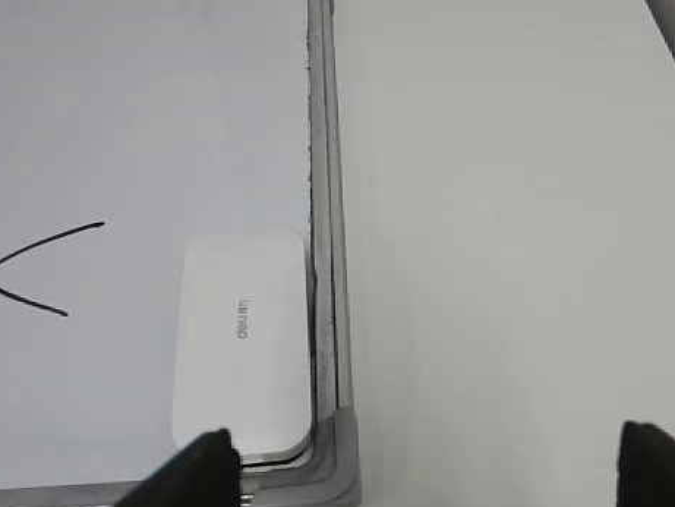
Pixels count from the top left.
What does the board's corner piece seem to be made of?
Grey plastic
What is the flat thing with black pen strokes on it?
A whiteboard
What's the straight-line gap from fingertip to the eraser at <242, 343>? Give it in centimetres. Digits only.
23.1
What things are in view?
A framed whiteboard with black marks, a white deli-branded eraser, a pale surface and dark gripper tips.
